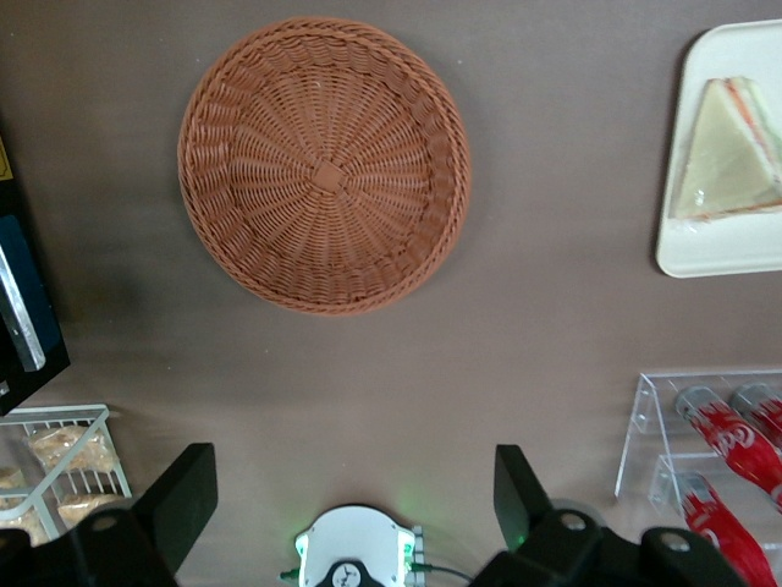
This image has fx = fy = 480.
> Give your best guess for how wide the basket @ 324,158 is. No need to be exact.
around 0.29 meters
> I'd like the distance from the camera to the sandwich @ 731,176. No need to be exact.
around 0.51 meters
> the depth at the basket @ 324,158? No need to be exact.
around 0.50 meters
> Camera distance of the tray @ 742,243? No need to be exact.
around 0.56 meters
